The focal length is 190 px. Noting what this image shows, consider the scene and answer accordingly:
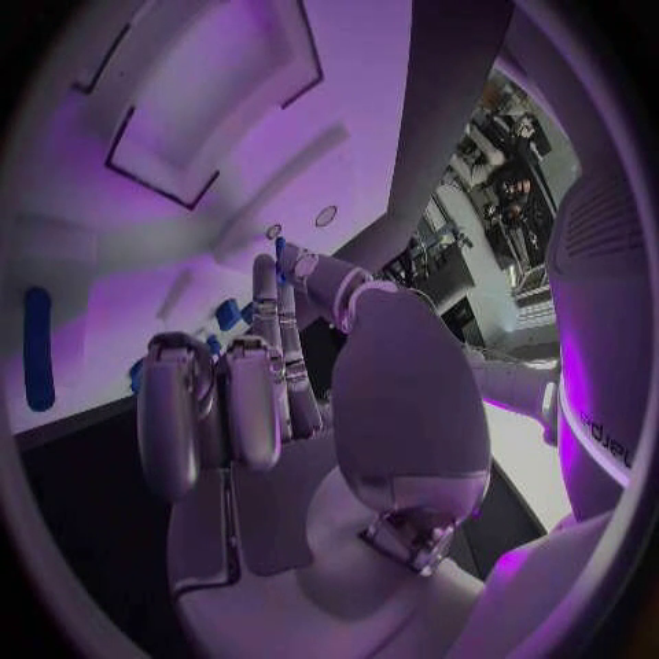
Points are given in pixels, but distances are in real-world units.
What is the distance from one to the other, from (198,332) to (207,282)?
72 mm

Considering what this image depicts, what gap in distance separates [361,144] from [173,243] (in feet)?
0.434

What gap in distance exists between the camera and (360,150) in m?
0.109

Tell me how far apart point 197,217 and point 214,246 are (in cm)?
2.6

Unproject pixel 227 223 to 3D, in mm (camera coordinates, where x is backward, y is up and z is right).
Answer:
(-97, 52, -60)

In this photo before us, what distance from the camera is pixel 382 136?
0.345 ft

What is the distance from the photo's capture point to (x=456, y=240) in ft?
3.900

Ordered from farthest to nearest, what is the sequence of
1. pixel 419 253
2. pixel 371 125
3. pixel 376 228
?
1. pixel 419 253
2. pixel 376 228
3. pixel 371 125

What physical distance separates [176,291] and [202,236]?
0.046m

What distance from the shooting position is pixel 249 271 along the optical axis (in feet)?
0.506

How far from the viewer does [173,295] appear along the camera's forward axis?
11.0 cm

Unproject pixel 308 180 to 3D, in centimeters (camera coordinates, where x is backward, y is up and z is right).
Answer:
(-10.7, 7.9, -1.1)

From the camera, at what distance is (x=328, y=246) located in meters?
0.216

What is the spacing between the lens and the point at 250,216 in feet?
0.341

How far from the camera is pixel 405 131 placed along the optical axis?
4.35 inches

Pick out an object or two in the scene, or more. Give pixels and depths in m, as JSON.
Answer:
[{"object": "board", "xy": [179, 165], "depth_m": 0.042}]

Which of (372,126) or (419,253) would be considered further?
(419,253)
